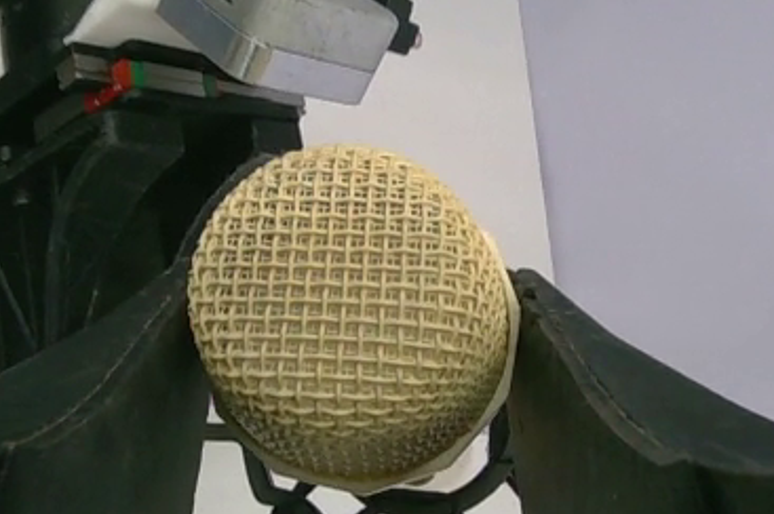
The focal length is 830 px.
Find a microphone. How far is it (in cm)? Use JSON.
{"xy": [355, 312], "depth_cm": 11.2}
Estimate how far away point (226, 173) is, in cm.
24.2
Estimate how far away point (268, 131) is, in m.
0.241
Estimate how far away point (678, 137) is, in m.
0.707
